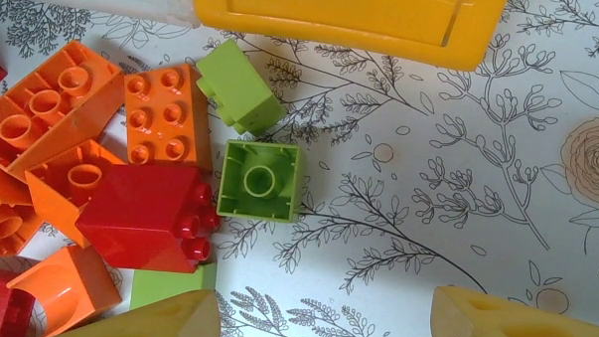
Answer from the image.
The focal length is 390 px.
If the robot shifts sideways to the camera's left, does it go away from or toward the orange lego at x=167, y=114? toward
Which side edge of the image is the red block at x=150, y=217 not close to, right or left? right
